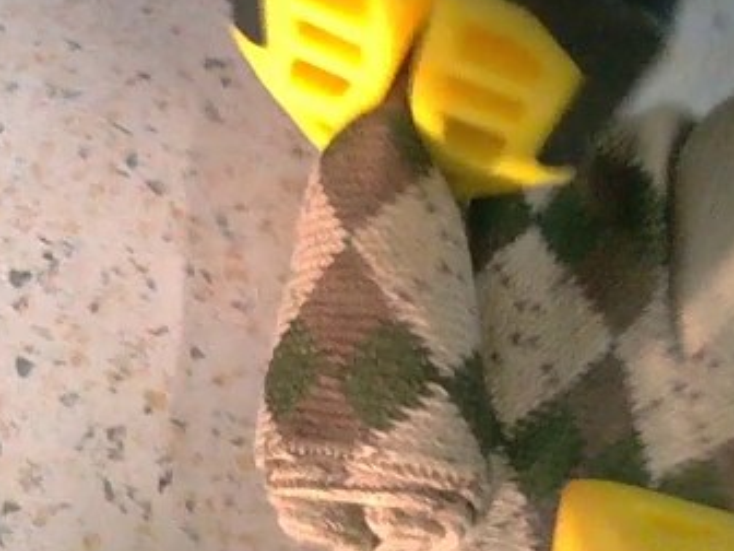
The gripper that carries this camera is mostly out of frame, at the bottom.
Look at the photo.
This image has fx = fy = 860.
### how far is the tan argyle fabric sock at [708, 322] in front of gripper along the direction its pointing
54 millimetres

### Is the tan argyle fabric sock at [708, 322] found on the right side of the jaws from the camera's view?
Yes

